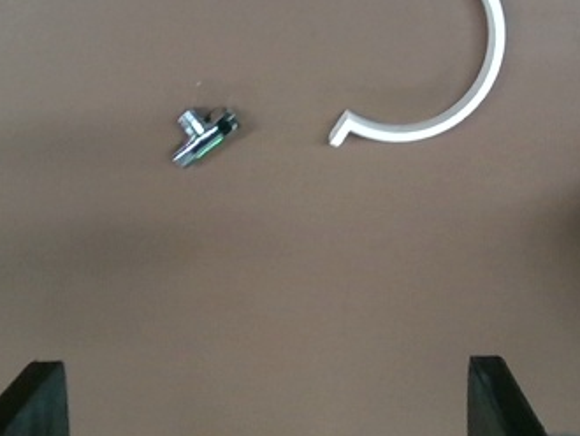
**Question:** What's the vertical misalignment between the gripper heading and the white C-shaped clip @ (496, 39), seen in the wrist cam? (in m)
**Answer:** Up: 0.090 m

**Question:** gripper to the white C-shaped clip @ (496, 39): go left or go right?
**Answer:** Right

**Question:** what is distance of the white C-shaped clip @ (496, 39) to the camera
(in m)
**Answer:** 0.525 m

